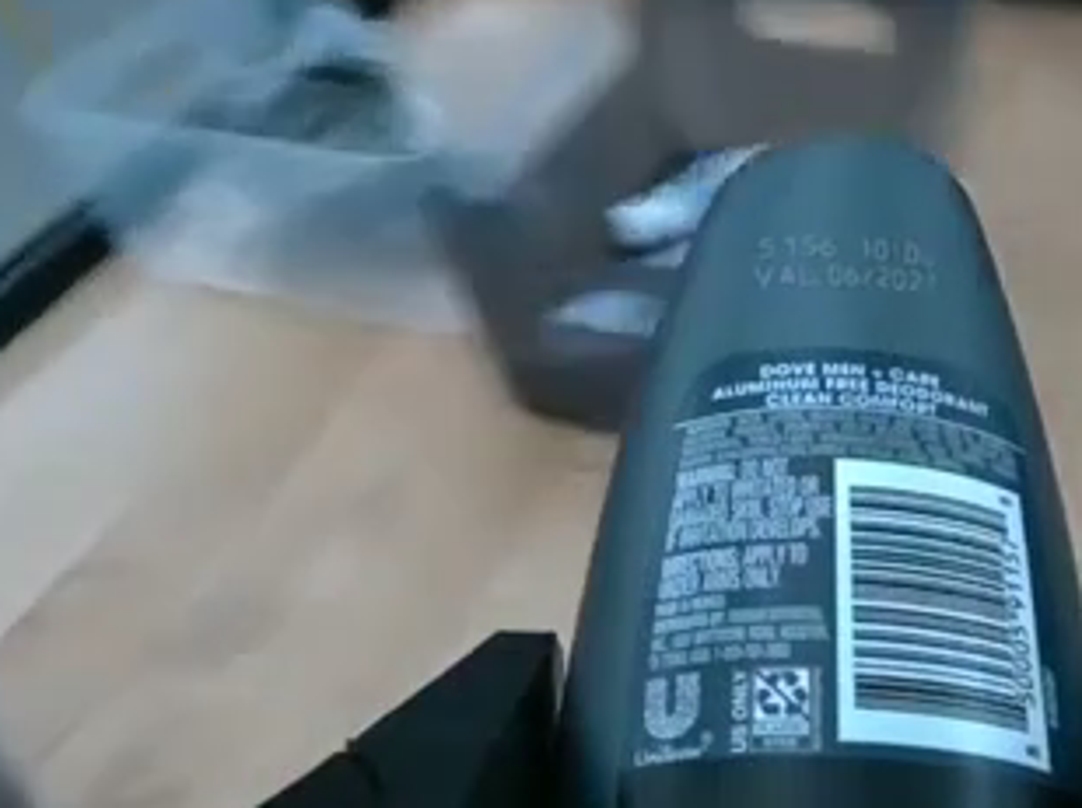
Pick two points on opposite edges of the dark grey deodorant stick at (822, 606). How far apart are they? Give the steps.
Real size ≈ 4.1 cm
Endpoints: (584, 610), (1081, 603)
Apparent size = √((1081 − 584)² + (610 − 603)²) = 497 px
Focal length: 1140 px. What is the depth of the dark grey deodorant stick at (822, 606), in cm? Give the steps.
Depth = focal length × real size / apparent size = 1140 × 4.1 / 497 = 9.4 cm
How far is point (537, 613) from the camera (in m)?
0.346
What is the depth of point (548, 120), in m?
0.437
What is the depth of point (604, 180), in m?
0.475
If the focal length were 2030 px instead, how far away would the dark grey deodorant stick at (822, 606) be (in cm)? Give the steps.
Depth = focal length × real size / apparent size = 2030 × 4.1 / 497 = 16.7 cm
